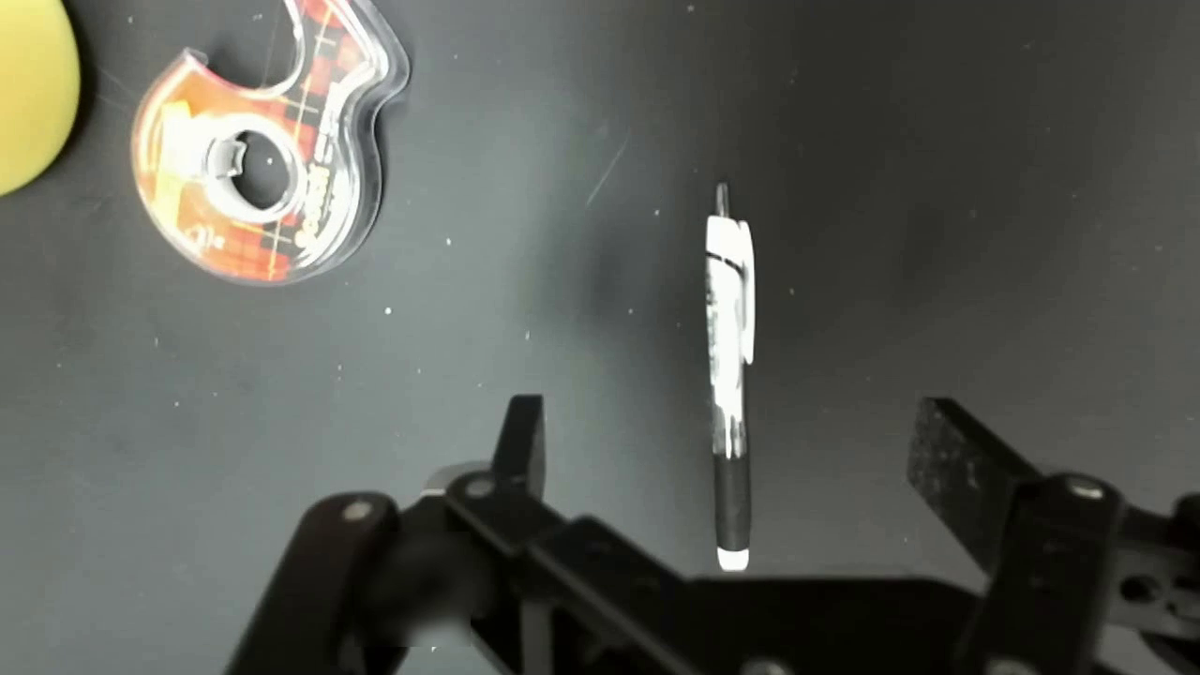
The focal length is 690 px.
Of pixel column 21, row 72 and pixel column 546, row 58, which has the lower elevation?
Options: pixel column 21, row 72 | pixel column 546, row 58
pixel column 546, row 58
